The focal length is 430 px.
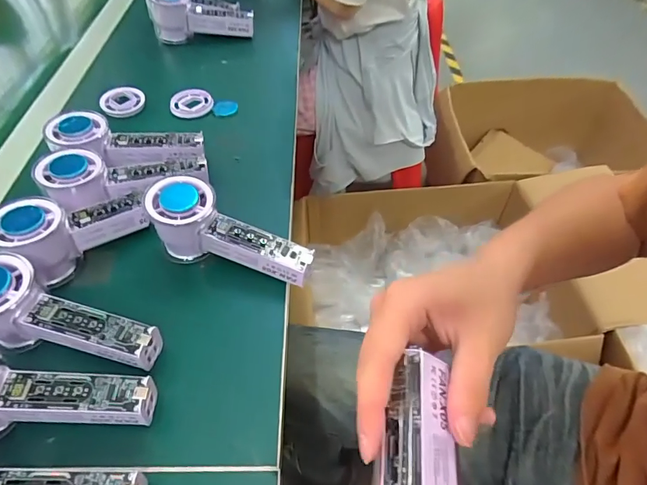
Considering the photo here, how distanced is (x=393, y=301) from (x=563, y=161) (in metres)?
1.50

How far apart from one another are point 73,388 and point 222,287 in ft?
0.44

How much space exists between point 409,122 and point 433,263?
341 mm

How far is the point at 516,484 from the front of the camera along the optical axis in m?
0.43

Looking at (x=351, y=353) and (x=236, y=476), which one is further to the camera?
(x=351, y=353)

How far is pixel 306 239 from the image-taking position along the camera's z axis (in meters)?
1.07

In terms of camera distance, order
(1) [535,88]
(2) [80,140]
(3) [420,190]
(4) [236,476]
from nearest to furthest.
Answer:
(4) [236,476], (2) [80,140], (3) [420,190], (1) [535,88]

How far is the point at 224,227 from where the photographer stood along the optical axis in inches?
14.27

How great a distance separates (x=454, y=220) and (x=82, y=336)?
935 mm

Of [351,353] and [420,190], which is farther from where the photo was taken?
[420,190]

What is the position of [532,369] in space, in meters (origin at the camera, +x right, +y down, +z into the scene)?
(0.228, 0.139, 0.472)

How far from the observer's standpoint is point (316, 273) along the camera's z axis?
1080mm

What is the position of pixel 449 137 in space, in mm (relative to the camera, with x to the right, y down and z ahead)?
(362, -302, 1251)

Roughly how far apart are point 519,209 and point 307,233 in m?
0.53

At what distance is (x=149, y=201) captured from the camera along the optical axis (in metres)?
0.35

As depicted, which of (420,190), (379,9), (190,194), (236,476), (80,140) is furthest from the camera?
(420,190)

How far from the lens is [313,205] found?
1.00 m

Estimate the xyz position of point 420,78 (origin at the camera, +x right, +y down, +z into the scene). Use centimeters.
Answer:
(22.0, -37.3, 99.0)

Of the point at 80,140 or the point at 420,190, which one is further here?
the point at 420,190

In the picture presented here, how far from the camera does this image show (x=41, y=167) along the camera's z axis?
0.38 meters

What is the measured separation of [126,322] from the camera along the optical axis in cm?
31.1

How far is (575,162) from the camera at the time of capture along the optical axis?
1480mm
